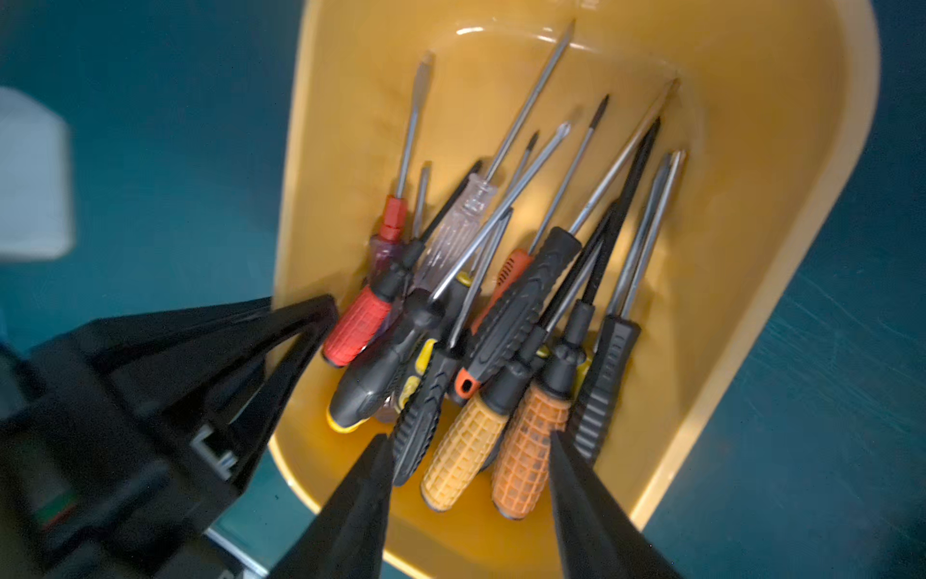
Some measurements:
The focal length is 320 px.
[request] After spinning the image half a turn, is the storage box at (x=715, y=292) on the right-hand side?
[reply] no
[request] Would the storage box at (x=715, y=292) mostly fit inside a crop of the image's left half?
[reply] no
